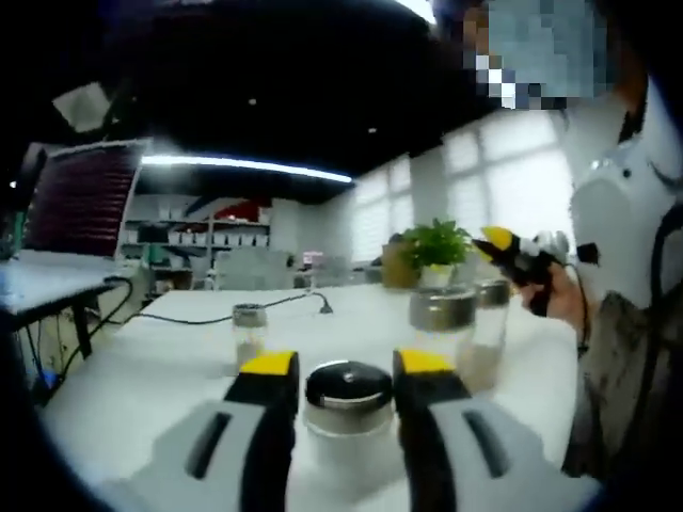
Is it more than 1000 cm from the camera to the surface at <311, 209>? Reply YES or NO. NO
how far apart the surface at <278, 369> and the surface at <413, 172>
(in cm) 366
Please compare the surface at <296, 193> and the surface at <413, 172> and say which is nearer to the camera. surface at <413, 172>
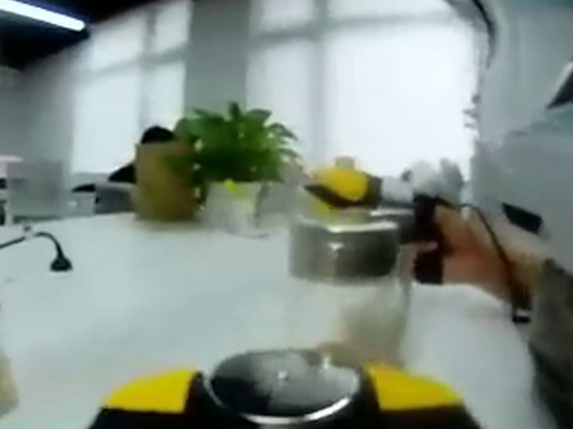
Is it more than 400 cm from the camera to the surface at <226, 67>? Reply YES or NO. NO
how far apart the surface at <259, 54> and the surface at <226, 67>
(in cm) 33
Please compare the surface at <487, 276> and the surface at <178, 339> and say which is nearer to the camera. surface at <178, 339>
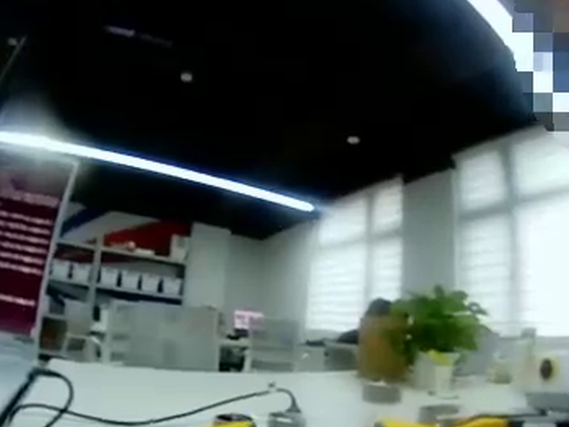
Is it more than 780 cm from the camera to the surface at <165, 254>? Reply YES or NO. NO
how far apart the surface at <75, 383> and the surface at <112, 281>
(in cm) 453
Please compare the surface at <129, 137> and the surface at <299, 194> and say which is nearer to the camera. surface at <129, 137>
